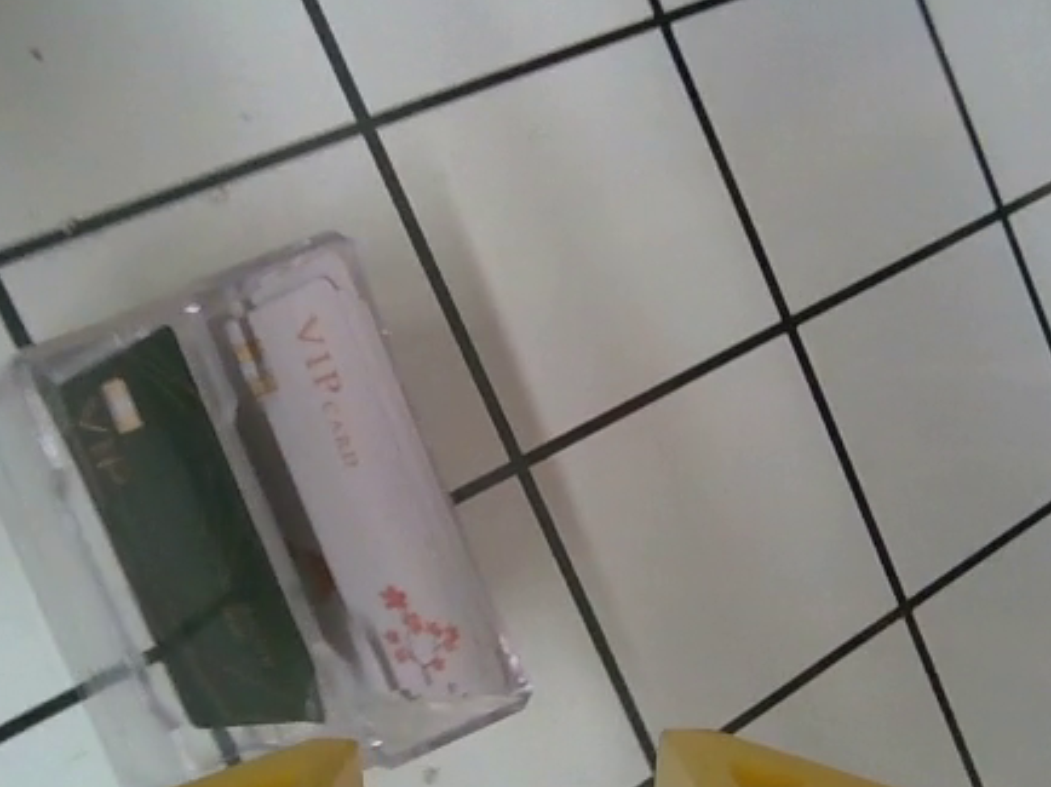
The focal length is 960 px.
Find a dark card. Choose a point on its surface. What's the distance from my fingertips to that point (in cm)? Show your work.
Where the fingertips would meet: at (509, 784), depth: about 9.3 cm
Dark card: at (136, 427), depth: about 19.8 cm
Ahead = object depth - fingertip depth = 19.8 - 9.3 = 10.5 cm
Right of the fingertips: about -7.5 cm
Down from the fingertips: about -3.5 cm
Distance = sqrt(ahead^2 + right^2 + down^2) = sqrt(10.5^2 + (-7.5)^2 + (-3.5)^2) = 13.4 cm
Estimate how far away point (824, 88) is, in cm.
30.6
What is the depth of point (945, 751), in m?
0.310
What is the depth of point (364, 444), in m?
0.190
